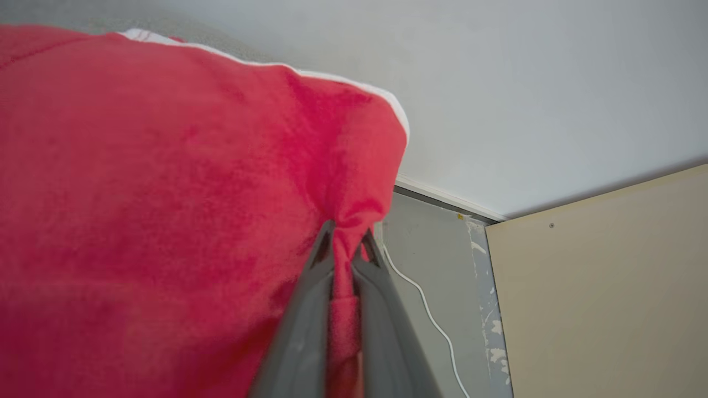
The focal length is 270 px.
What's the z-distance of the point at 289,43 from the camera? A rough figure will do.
The point at 289,43 appears at a camera distance of 34 centimetres.

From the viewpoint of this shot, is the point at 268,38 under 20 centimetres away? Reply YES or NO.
NO

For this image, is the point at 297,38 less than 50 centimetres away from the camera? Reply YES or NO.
YES

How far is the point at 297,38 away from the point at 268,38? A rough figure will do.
The distance separating the point at 297,38 and the point at 268,38 is roughly 4 centimetres.

